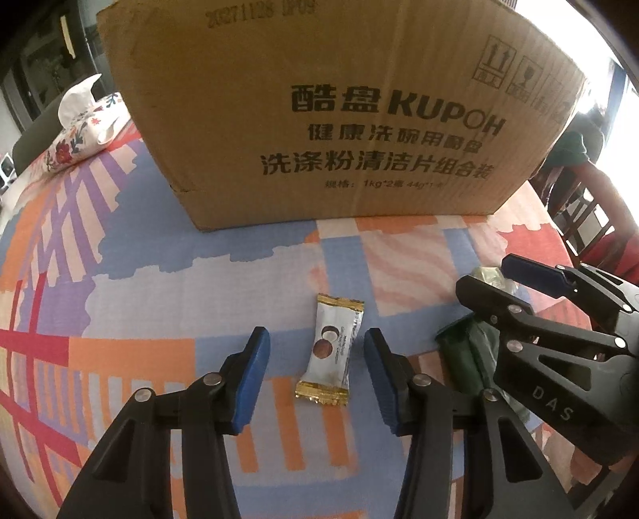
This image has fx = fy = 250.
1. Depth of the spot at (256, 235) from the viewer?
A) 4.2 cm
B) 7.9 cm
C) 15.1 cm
C)
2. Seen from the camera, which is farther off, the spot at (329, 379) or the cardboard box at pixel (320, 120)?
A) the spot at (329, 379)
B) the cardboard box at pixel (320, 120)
A)
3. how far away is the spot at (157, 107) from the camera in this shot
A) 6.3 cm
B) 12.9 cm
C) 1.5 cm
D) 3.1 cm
A)
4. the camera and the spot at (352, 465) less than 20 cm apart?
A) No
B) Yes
B)
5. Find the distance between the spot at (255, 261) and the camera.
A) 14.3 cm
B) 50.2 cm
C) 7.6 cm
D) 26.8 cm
A)
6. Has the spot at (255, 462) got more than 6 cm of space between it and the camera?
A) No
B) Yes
B)
